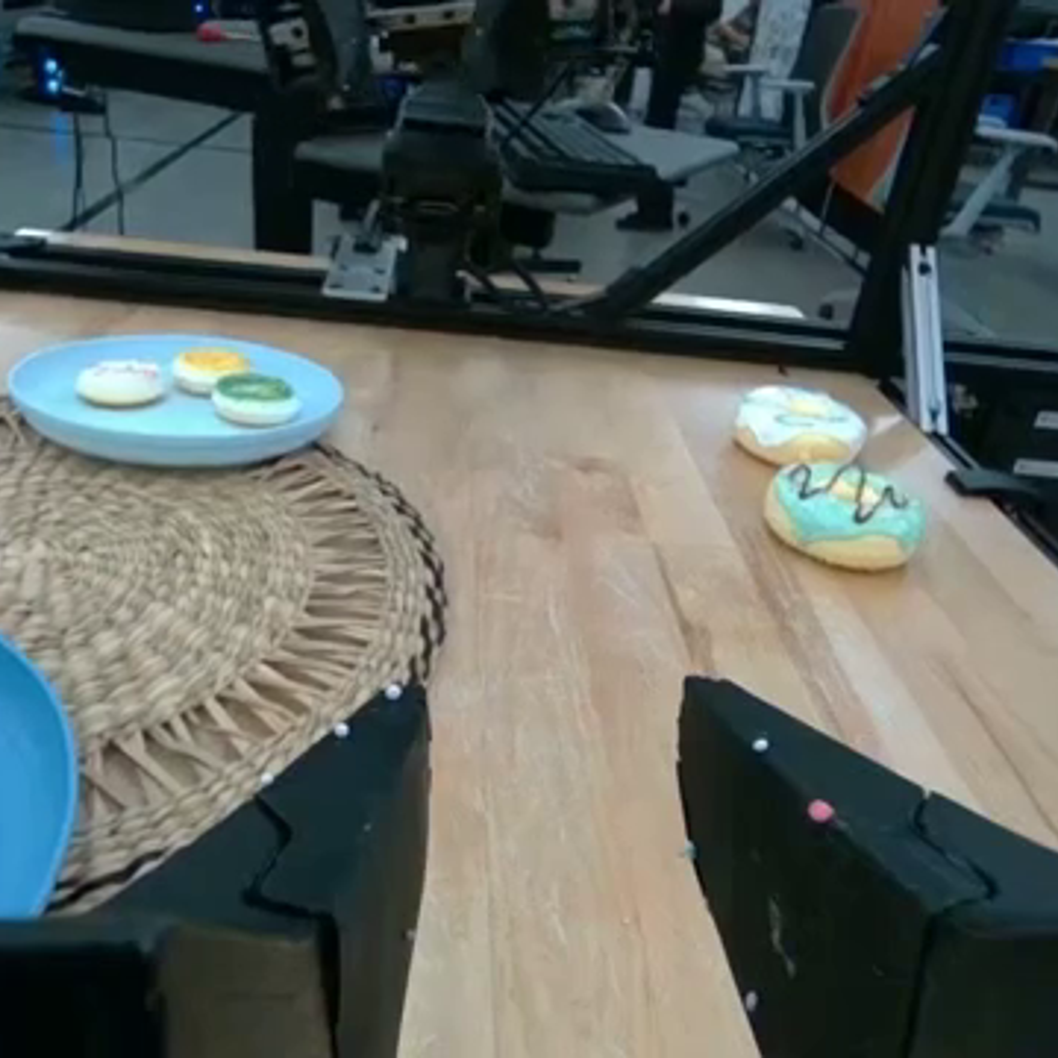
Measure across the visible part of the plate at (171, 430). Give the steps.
True size ≈ 17.6 cm
Edge pixels: (13, 401), (342, 401)
Size in the image = 342 − 13 = 329 px
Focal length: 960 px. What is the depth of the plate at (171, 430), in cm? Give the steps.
Depth = focal length × true size / size in the image = 960 × 17.6 / 329 = 51.4 cm
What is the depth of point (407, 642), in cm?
39.5
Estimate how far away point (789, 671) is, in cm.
41.4
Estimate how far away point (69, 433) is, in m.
0.490
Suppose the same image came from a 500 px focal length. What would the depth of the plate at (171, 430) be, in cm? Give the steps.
Depth = focal length × true size / size in the image = 500 × 17.6 / 329 = 26.7 cm
